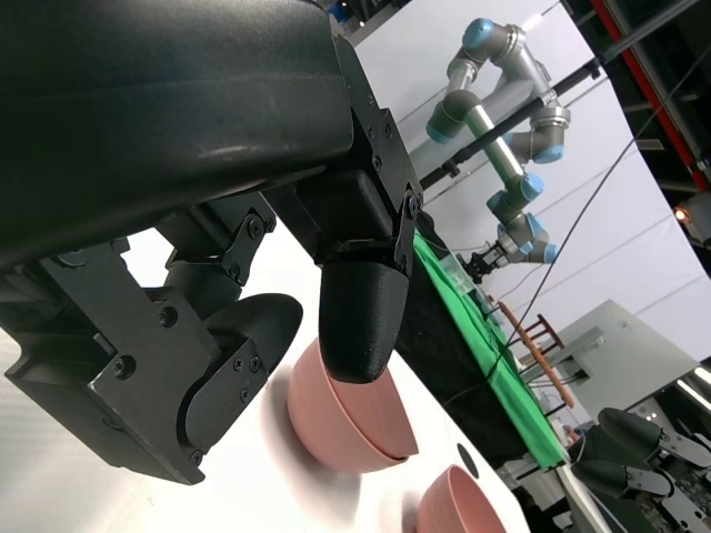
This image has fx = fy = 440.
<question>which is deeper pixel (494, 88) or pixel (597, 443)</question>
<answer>pixel (494, 88)</answer>
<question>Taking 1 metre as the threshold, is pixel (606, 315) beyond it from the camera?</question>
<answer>Yes</answer>
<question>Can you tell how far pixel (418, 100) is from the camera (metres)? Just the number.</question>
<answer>2.1</answer>
